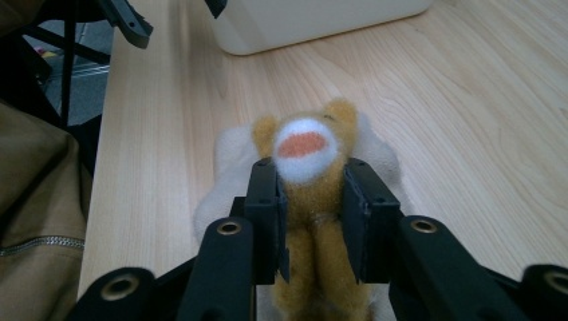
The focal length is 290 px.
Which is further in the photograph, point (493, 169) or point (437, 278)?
point (493, 169)

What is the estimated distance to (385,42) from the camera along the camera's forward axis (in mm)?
322

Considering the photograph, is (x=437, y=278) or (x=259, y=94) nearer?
(x=437, y=278)

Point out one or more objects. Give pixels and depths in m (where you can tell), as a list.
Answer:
- glove [224,171]
- plush toy [304,151]: 0.082 m

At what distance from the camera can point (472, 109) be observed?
0.265 meters

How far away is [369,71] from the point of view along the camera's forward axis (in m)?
0.300

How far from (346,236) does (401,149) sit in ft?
0.612

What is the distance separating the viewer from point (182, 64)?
329mm

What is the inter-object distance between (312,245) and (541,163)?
246mm

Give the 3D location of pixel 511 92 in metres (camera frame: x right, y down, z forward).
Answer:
(0.214, -0.064, 0.272)

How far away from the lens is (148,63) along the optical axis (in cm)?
33.4

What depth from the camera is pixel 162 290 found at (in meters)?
0.060

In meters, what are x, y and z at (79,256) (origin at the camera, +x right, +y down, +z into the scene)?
(-0.159, 0.075, 0.226)

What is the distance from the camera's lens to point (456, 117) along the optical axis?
10.29 inches

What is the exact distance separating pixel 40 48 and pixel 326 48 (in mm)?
1575

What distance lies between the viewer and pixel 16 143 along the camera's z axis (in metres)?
0.261

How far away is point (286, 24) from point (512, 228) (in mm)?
270

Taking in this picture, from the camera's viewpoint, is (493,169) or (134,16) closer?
(134,16)
